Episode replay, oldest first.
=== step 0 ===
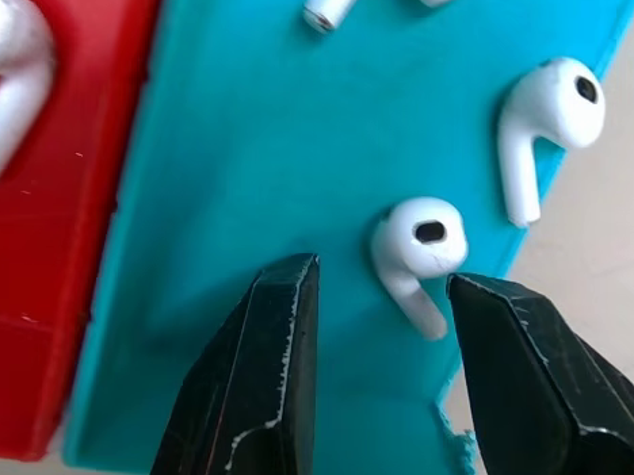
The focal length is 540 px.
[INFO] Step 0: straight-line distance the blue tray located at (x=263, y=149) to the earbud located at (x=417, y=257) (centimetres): 3.3
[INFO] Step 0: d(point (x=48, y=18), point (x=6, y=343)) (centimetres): 5.4
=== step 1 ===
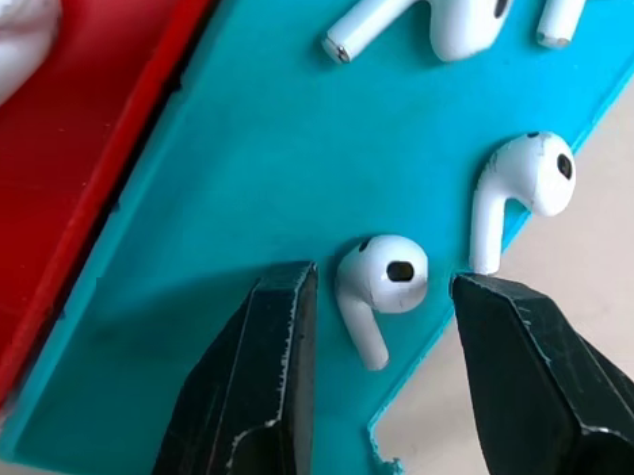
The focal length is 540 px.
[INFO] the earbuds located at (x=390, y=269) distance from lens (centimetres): 9.8
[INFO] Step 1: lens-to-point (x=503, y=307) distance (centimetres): 8.4
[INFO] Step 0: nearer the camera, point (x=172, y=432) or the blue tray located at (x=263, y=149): point (x=172, y=432)
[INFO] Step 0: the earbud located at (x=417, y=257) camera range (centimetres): 9.4
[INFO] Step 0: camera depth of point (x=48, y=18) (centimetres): 8.5
